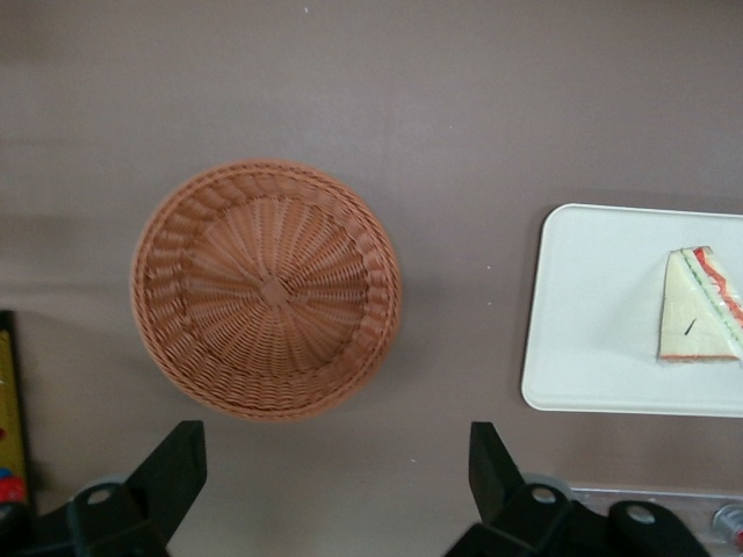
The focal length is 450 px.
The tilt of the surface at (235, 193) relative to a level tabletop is 52°.
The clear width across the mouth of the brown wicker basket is 274 mm.
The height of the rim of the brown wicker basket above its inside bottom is 47 mm.
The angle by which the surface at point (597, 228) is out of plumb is 89°.
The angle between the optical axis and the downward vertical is 11°.
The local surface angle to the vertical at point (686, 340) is 4°.
